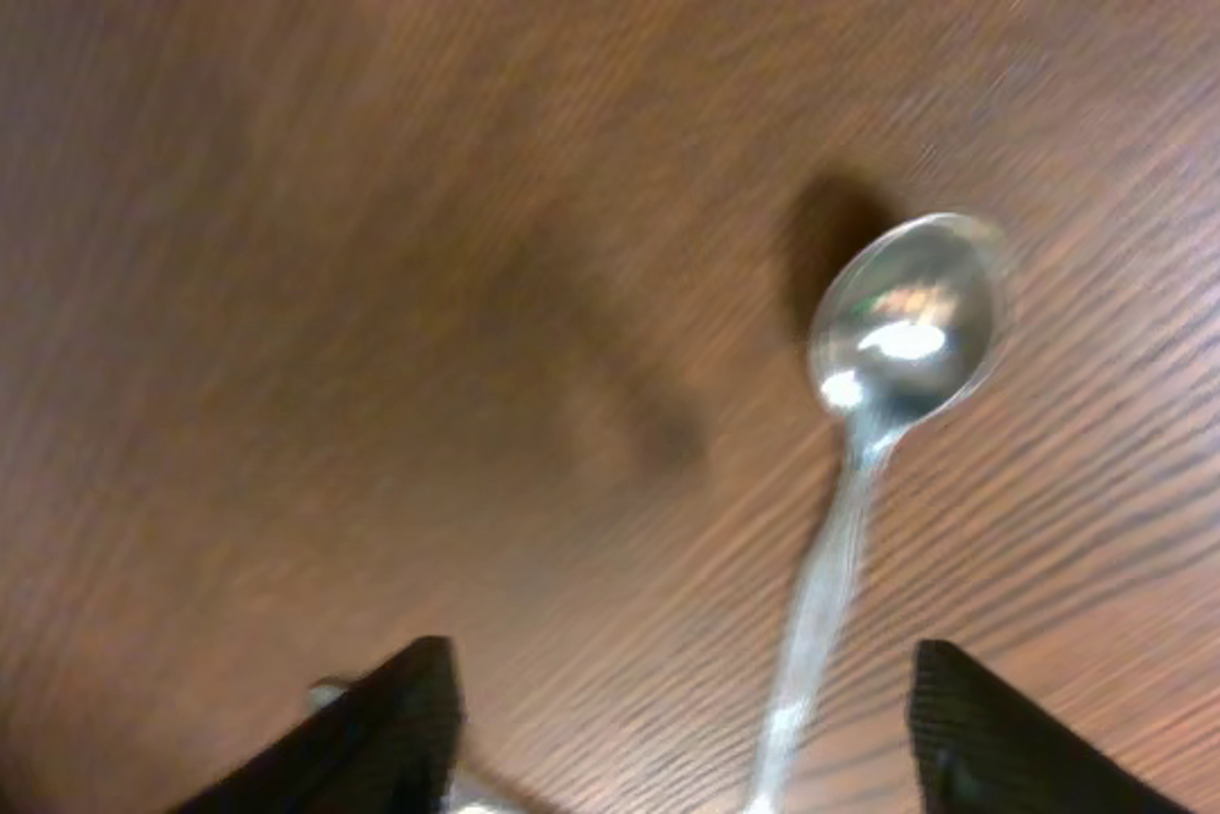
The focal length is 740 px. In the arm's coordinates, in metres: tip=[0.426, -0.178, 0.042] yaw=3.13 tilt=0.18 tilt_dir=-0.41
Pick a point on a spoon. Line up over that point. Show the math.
Spoon: at (916, 308)
Spot straight below the gripper: (721, 497)
Offset right in the picture ≈ 0.032 m
Offset up in the picture ≈ 0.039 m
Picture right, in the arm's axes = (cos(yaw), sin(yaw)) = (cos(3.13), sin(3.13)) = (-1.000, 0.012)
Picture up, in the arm's axes = (-sin(yaw), cos(yaw)) = (-0.012, -1.000)
Move = offset right × picture right + offset up × picture up = 0.032 × (-1.000, 0.012) + 0.039 × (-0.012, -1.000) = (-0.032, -0.039) m
New position = tip + move = (0.426, -0.178) + (-0.032, -0.039) = (0.394, -0.217) m
Distance to move = √((-0.032)² + (-0.039)²) = 0.050 m
Already lined up (within 0.02 m)? 0.050 ≥ 0.02, so no
